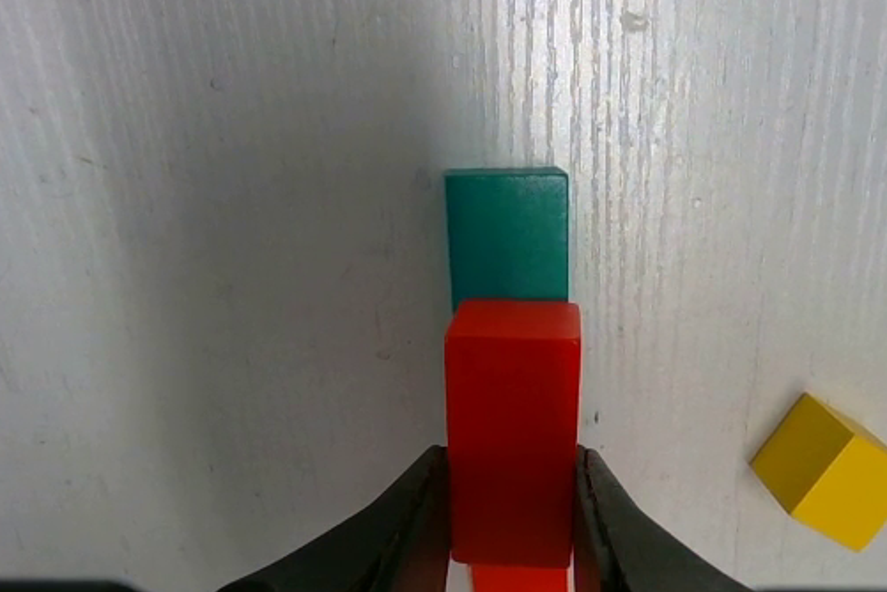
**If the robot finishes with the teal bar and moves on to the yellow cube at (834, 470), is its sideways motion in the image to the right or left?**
right

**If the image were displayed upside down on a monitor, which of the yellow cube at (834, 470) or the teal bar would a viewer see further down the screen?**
the teal bar

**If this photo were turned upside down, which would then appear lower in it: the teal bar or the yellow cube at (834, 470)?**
the teal bar

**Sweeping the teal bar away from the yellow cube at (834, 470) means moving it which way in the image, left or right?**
left

